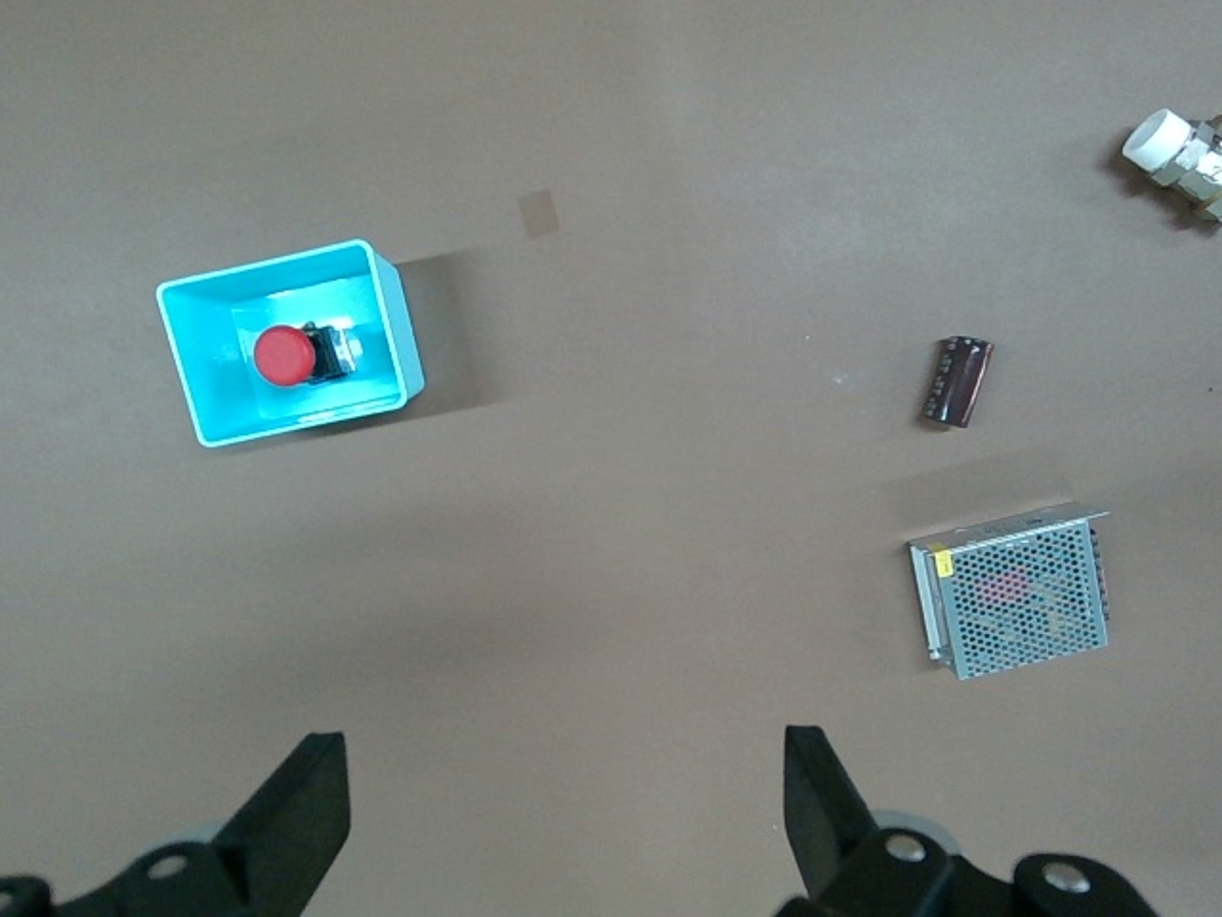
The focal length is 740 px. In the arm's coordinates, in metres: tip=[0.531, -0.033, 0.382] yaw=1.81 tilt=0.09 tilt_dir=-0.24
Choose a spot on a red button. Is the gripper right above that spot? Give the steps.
Red button: at (281, 348)
Where the gripper would land: (624, 462)
Offset right in the picture ≈ -0.213 m
Offset up in the picture ≈ 0.090 m
Picture right, in the arm's axes = (cos(yaw), sin(yaw)) = (cos(1.81), sin(1.81)) = (-0.237, 0.972)
Picture up, in the arm's axes = (-sin(yaw), cos(yaw)) = (-0.972, -0.237)
Move = offset right × picture right + offset up × picture up = -0.213 × (-0.237, 0.972) + 0.090 × (-0.972, -0.237) = (-0.037, -0.228) m
New position = tip + move = (0.531, -0.033) + (-0.037, -0.228) = (0.494, -0.261) m
Distance to move = √((-0.037)² + (-0.228)²) = 0.231 m
Lined up (within 0.02 m)? 0.231 ≥ 0.02, so no
